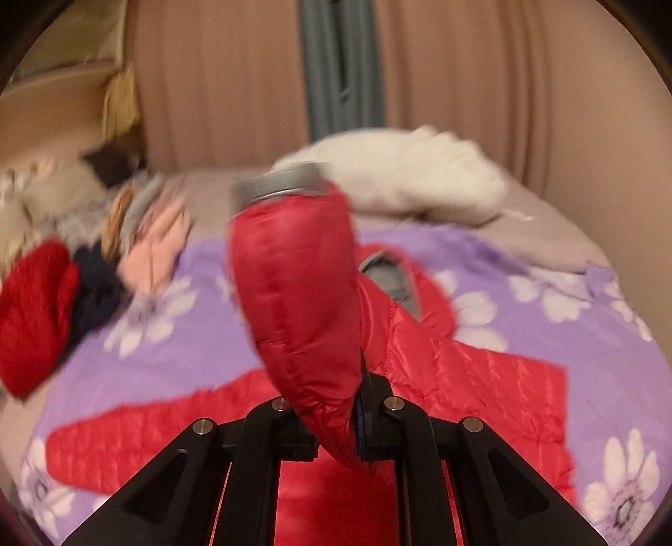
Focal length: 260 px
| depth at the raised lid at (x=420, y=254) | not found |
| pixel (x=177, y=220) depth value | 554 millimeters |
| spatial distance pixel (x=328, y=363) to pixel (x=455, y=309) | 359 millimeters |
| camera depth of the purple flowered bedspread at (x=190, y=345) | 362 millimeters |
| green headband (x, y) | can't see any green headband |
